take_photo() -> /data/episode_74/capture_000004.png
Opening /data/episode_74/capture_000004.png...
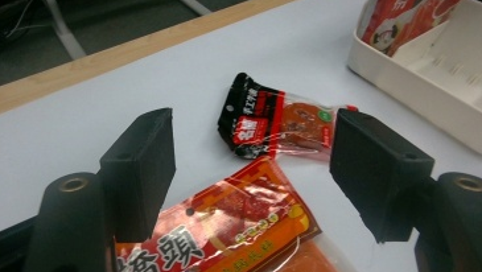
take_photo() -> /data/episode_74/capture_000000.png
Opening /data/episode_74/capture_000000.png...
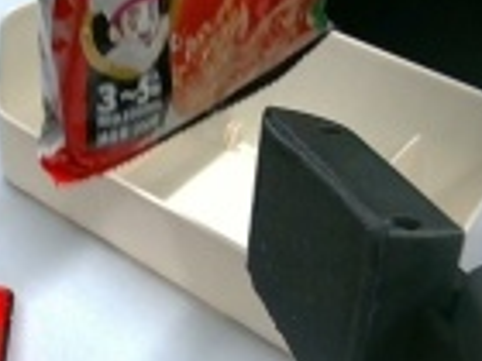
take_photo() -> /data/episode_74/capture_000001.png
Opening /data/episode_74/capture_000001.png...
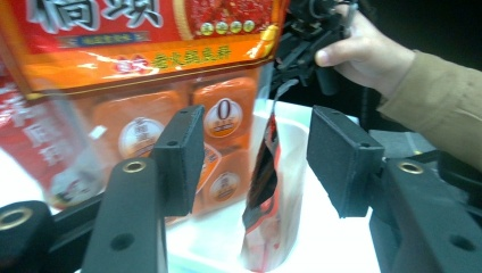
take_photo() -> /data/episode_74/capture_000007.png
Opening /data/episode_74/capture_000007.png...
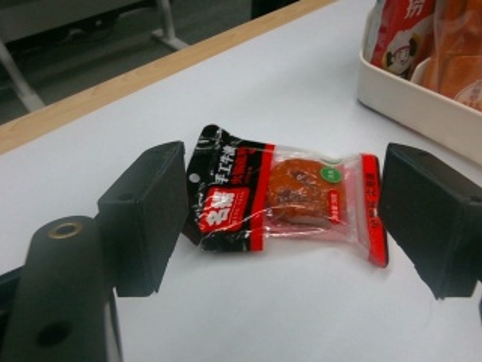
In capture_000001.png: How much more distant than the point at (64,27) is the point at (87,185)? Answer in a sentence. The distance from the camera to the point at (87,185) exceeds that to the point at (64,27) by 8.3 cm.
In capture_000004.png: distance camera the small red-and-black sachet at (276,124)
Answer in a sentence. The depth at the small red-and-black sachet at (276,124) is 30.8 cm.
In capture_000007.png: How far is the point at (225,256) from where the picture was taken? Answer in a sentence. The image puts the point at (225,256) at a depth of 22.8 cm.
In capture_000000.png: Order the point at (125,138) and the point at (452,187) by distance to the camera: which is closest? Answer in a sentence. Of the point at (125,138) and the point at (452,187), nearest the camera position is the point at (125,138).
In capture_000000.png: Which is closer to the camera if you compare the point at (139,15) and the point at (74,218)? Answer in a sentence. Looking at the point at (139,15) and the point at (74,218), the camera sits closer to the point at (139,15).
